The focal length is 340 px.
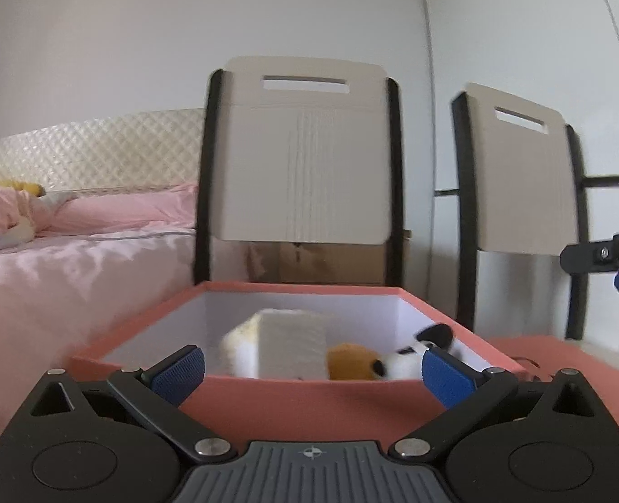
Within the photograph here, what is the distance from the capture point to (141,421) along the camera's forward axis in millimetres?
69

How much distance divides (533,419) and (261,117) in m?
0.56

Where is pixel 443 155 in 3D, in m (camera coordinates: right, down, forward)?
(0.584, -0.423, 1.364)

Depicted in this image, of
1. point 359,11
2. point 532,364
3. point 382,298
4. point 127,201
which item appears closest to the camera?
point 532,364

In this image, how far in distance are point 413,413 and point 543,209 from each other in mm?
605

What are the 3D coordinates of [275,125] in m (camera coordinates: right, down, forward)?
(-0.057, -0.211, 0.539)

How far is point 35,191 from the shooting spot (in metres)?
1.13

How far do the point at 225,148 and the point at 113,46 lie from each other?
4.653 ft

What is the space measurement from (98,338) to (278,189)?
0.37 m

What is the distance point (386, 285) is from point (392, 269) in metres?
0.03

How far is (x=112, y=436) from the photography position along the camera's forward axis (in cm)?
5.6

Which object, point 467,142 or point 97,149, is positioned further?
point 97,149

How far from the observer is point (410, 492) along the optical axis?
0.147ft

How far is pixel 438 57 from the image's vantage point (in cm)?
132.8

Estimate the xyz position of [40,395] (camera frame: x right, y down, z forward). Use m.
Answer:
(-0.075, 0.039, 0.066)

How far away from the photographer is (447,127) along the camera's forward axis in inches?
51.56

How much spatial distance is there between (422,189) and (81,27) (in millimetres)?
2004

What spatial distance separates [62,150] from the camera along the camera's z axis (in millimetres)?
1193

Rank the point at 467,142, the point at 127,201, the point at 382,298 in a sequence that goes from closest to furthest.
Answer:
the point at 382,298 → the point at 467,142 → the point at 127,201

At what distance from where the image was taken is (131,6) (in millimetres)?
1252

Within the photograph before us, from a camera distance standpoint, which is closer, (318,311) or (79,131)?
(318,311)

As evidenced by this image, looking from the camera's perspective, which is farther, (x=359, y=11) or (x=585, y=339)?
(x=359, y=11)

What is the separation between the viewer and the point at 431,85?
4.634ft
